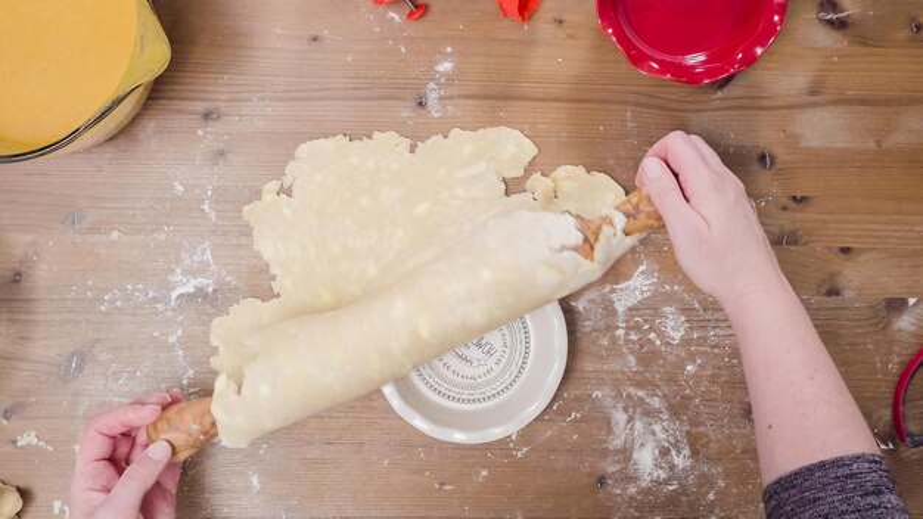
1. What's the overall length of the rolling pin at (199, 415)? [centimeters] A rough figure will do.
43 cm
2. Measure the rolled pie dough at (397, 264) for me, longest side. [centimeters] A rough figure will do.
35 cm
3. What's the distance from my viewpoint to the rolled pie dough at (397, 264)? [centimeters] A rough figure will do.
100 cm
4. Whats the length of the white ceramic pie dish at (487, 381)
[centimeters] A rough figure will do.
15 cm
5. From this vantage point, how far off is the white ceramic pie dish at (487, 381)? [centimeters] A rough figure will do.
103 cm
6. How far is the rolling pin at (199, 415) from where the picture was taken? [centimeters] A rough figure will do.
94 cm
